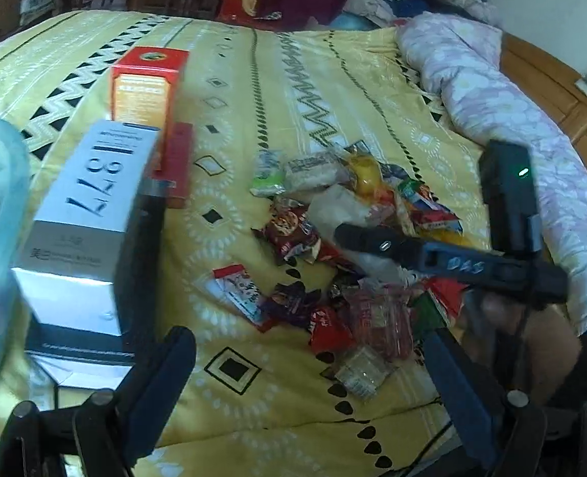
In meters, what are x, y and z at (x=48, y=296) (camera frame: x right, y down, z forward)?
(-0.136, 0.030, 0.132)

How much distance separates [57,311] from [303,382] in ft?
0.668

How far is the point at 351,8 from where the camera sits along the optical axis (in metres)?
1.301

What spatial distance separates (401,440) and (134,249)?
0.293 m

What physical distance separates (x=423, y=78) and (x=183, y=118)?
2.759 feet

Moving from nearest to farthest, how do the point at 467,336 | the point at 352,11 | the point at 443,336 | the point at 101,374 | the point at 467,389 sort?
the point at 467,389 < the point at 443,336 < the point at 101,374 < the point at 467,336 < the point at 352,11

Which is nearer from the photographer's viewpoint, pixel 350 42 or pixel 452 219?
pixel 452 219

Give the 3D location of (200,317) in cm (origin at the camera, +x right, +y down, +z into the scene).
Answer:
(-8.7, 7.3, 27.6)

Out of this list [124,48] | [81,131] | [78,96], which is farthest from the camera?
[124,48]

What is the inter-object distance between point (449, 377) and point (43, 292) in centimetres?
19.2

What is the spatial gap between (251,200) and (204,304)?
168 millimetres

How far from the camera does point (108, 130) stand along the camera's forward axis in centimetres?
21.0

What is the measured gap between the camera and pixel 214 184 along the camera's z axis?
1.315ft

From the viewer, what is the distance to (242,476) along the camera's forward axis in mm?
197

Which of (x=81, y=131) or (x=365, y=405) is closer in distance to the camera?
(x=365, y=405)

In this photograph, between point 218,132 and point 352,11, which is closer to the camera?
point 218,132

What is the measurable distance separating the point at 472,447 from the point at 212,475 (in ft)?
0.703

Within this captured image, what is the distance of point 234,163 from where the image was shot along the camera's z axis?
447 millimetres

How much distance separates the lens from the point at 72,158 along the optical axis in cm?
17.6

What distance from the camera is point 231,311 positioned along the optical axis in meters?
0.291

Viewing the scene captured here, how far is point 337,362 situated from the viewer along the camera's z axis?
0.889 ft

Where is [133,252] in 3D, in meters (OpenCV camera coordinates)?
(-0.114, 0.009, 0.202)

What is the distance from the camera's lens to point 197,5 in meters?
1.424
